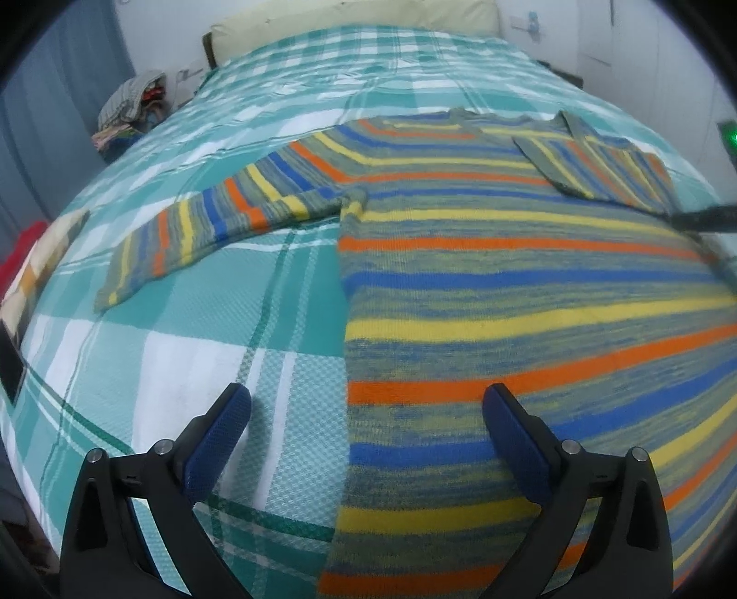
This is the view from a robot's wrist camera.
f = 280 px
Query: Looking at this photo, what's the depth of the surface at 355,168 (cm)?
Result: 21.0 cm.
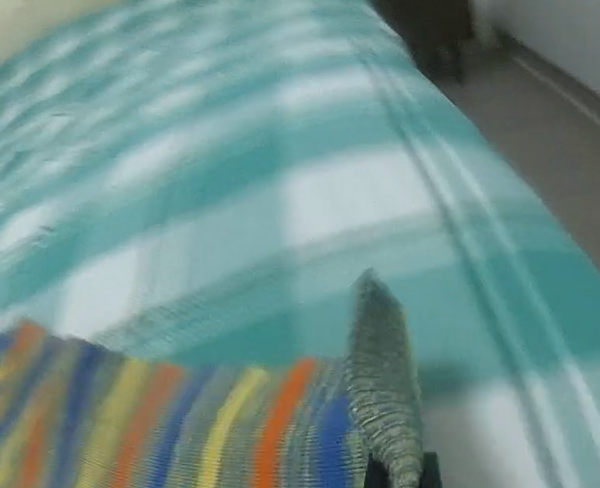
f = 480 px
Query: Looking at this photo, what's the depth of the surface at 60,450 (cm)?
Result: 21.8 cm.
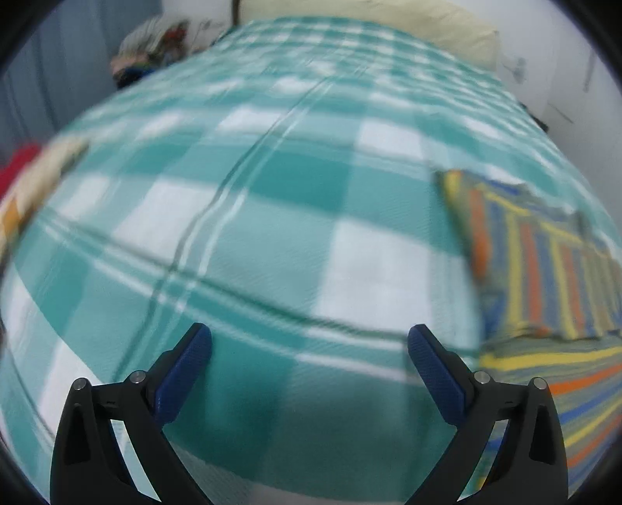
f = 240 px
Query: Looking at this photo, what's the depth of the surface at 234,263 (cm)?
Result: 13.8 cm.
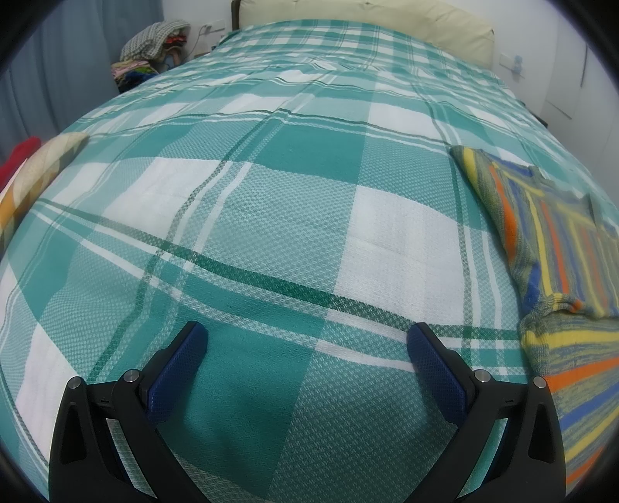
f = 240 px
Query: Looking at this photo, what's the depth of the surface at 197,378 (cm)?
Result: 8.0 cm.
